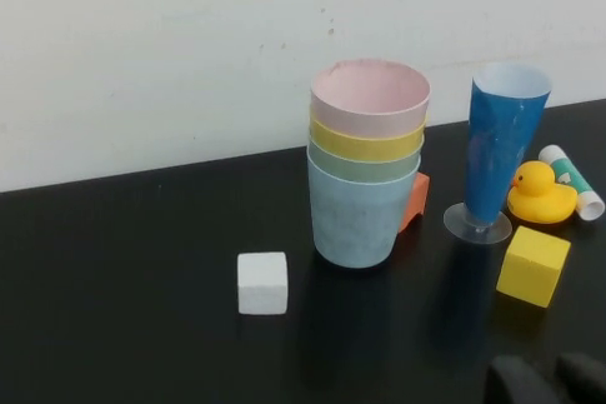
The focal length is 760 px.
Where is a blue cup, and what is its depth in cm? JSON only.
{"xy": [357, 217], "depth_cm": 52.7}
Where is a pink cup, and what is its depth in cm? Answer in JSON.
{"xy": [362, 98], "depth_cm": 53.7}
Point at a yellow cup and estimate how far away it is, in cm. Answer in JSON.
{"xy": [355, 148], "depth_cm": 48.8}
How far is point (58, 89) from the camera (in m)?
0.607
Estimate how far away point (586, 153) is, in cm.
71.8
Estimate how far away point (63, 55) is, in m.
0.591
